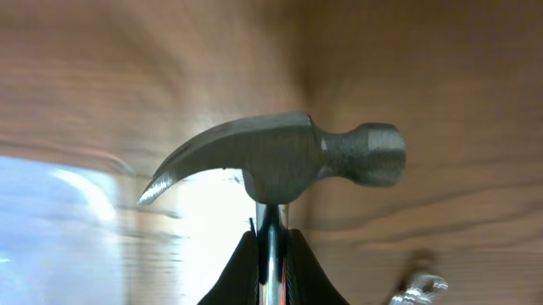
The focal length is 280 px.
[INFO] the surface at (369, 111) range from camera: 6 in
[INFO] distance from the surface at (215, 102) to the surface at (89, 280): 7 in
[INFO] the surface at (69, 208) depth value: 7 in
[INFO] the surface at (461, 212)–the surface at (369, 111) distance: 4 in
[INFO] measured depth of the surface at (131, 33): 6 in
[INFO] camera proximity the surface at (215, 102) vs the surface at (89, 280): the surface at (215, 102)
